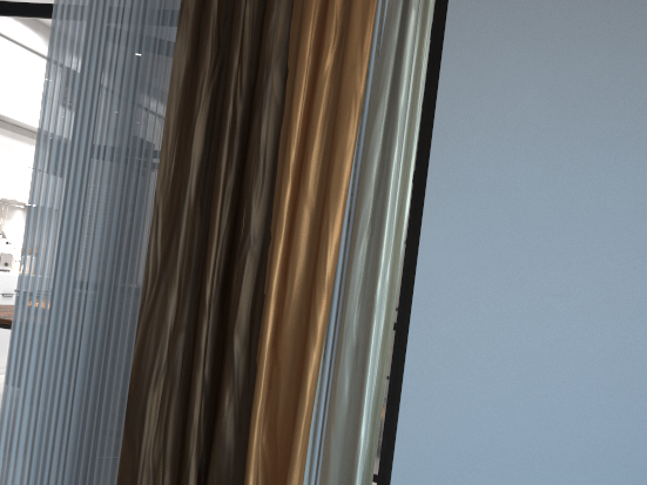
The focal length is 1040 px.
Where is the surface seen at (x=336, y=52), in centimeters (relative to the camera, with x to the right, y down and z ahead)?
(4, -62, 340)

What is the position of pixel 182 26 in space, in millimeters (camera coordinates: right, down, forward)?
(-465, -712, 3412)

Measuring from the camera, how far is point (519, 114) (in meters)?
3.34

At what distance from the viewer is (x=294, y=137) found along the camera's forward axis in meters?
3.34

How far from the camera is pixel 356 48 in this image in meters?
3.35

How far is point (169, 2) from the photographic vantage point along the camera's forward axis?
3.58 meters

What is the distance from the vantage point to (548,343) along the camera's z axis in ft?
10.7

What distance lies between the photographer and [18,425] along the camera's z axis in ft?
11.7

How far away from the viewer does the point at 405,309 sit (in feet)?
11.7

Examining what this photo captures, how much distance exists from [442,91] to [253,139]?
629 mm

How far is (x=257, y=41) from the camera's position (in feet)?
11.3

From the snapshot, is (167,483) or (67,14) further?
(67,14)

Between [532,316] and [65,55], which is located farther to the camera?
[65,55]

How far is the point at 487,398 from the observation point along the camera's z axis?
330cm

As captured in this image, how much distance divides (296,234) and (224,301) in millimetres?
323

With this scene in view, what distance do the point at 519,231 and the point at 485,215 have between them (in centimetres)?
12

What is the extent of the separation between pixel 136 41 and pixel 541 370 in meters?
1.74

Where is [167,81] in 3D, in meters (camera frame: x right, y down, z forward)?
(-0.53, -0.55, 3.54)

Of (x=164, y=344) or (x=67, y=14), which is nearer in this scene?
(x=164, y=344)

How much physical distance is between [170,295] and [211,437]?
48 centimetres

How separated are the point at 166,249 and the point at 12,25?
6.55 meters
